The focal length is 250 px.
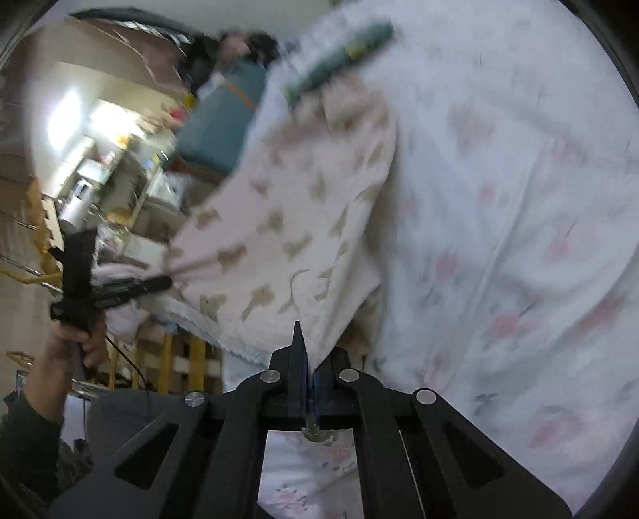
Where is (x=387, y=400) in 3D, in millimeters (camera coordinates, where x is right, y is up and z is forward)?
(24, -43, 67)

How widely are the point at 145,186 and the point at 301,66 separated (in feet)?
8.010

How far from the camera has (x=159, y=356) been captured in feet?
4.641

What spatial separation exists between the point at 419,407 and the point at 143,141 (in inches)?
125.62

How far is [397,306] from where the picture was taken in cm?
19.5

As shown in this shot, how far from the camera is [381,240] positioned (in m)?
0.236

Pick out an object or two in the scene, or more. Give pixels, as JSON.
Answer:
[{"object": "pants", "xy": [304, 224]}]

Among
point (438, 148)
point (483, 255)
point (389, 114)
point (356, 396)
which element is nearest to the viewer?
point (356, 396)

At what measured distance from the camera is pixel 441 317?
16.6 cm

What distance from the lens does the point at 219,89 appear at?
0.662 m

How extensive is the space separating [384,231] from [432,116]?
159 millimetres

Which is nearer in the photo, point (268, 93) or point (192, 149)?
point (192, 149)

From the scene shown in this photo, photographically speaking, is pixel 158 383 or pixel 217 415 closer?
pixel 217 415

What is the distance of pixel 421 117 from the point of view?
238mm

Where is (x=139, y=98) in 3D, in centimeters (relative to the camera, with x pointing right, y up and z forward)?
(-200.2, 196.2, 185.0)

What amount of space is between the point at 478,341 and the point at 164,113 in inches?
126.56

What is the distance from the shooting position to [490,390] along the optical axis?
0.123 m

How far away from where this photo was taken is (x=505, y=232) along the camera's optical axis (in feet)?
0.478
